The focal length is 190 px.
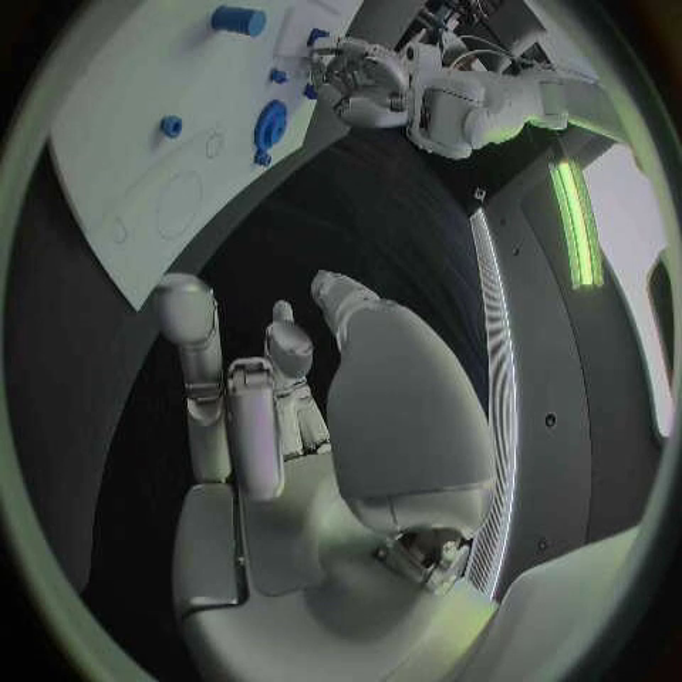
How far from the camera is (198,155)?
127 millimetres

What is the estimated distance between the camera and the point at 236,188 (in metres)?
0.23

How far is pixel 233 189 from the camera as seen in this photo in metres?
0.22
